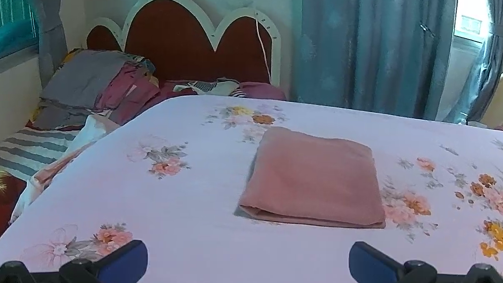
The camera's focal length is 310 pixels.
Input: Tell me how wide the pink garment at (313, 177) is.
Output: 24.7 centimeters
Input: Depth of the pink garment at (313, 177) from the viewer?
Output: 56.6 centimeters
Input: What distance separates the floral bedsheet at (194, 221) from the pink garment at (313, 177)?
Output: 22.8 centimeters
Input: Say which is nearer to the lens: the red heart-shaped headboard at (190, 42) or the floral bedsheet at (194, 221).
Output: The floral bedsheet
